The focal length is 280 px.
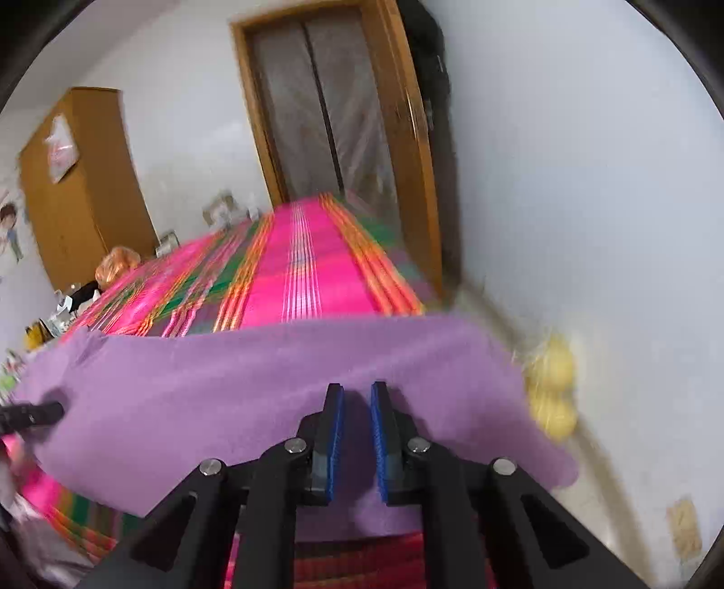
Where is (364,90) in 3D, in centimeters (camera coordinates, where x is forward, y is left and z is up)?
(147.5, -3.7, 160.2)

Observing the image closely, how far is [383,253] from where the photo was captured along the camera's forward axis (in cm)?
28.3

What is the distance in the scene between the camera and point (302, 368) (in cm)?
14.0

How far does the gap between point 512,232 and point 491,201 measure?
173 millimetres

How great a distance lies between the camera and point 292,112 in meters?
1.511

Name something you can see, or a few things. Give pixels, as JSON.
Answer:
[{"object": "wooden wardrobe", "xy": [77, 195]}]

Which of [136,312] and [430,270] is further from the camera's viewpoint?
[430,270]

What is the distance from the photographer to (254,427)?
11.6cm

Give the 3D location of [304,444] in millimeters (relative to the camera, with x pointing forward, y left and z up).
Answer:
(74, 16, -37)

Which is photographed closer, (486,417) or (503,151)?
(486,417)

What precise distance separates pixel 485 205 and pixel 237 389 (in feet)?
3.765

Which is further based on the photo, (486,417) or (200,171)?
(200,171)

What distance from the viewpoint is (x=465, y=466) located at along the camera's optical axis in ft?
0.219

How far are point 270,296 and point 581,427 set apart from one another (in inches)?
34.89

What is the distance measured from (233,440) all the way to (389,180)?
6.854 feet

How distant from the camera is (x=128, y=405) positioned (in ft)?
0.457

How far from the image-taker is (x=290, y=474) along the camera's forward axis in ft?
0.207

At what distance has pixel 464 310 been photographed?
47.40 inches
